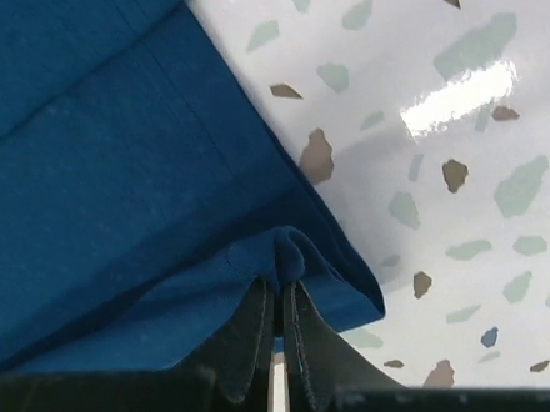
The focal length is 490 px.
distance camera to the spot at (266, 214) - 18.6 cm
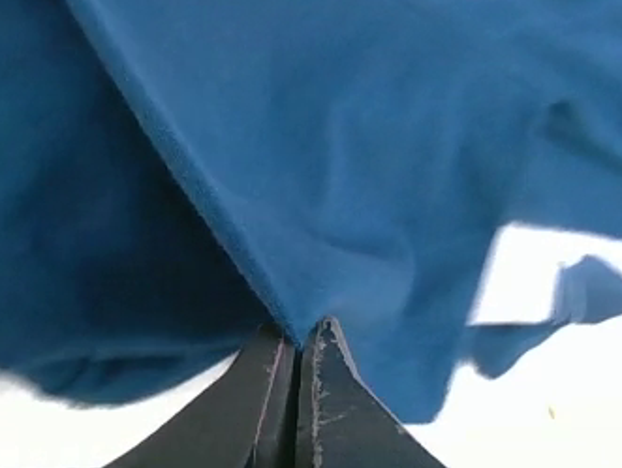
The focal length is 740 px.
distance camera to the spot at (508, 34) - 27.6 cm
